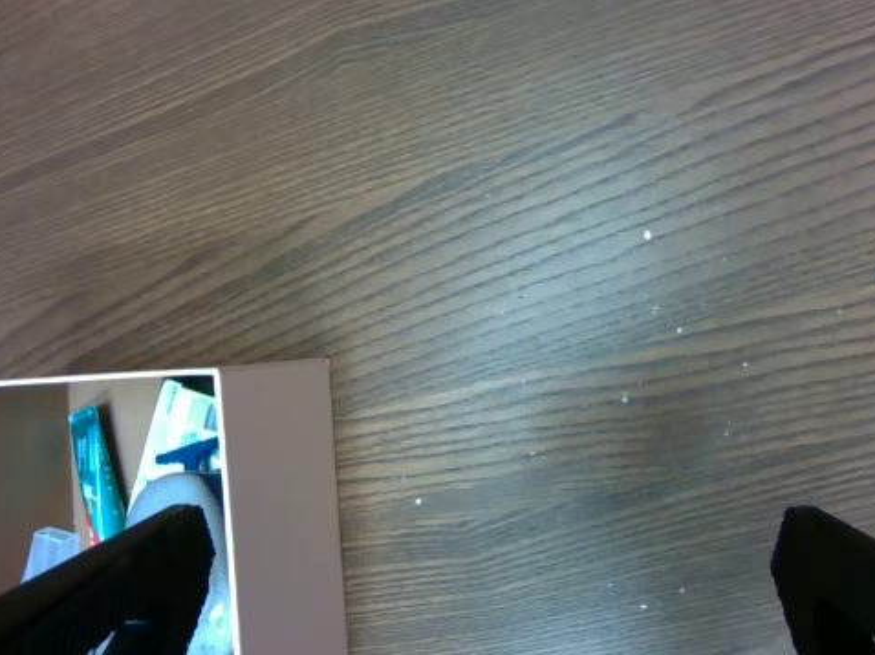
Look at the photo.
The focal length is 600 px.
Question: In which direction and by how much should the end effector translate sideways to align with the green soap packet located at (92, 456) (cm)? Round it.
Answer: left: 24 centimetres

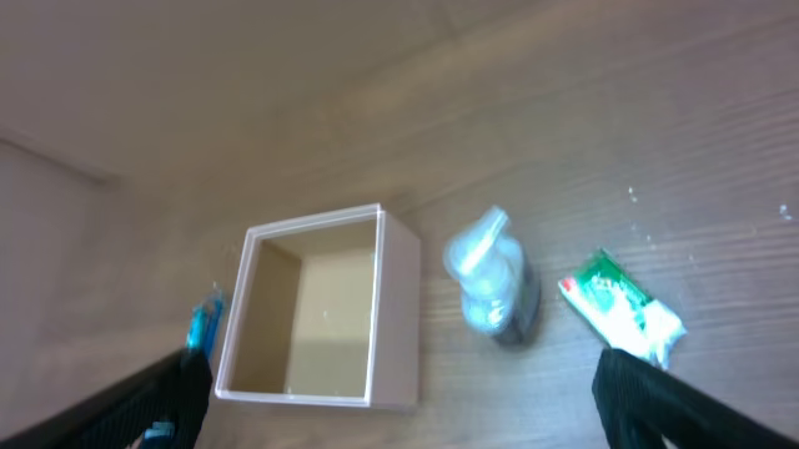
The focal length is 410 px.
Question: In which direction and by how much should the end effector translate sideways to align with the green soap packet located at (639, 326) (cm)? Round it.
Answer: right: 20 centimetres

